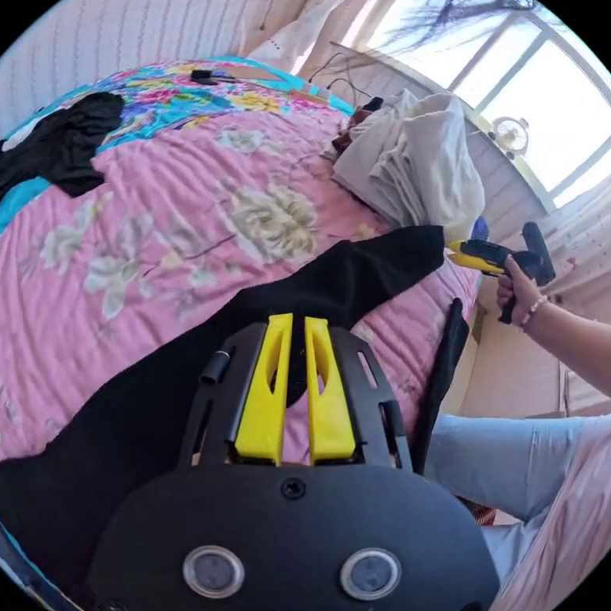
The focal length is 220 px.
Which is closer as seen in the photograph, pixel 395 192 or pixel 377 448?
pixel 377 448

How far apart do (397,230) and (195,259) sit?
0.381 metres

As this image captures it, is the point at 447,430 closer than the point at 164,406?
No

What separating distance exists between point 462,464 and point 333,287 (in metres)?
0.474

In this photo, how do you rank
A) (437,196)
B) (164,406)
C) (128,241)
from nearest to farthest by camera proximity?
(164,406) < (128,241) < (437,196)

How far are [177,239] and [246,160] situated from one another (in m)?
0.248

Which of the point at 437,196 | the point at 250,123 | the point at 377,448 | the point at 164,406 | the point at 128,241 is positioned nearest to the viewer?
the point at 377,448

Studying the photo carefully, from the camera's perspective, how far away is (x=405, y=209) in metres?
0.421

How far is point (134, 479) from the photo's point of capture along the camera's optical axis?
0.493ft

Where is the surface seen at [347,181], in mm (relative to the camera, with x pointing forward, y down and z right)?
(467, -289, 98)

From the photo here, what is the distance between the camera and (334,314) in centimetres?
32.7

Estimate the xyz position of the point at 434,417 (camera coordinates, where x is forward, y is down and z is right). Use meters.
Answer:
(0.317, 0.193, 0.227)

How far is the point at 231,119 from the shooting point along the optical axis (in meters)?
0.476

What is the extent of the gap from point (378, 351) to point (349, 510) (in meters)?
0.325

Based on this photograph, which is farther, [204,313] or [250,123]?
[250,123]

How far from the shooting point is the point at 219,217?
34.3 centimetres

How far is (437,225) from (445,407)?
3.877ft

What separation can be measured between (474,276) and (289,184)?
24.26 inches

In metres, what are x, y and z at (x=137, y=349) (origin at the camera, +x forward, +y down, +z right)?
(0.222, 0.053, -0.207)

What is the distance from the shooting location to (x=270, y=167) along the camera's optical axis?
42.7cm

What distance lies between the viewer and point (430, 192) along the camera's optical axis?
1.193ft

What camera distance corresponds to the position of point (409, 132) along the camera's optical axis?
0.301 metres

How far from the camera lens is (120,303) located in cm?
23.3
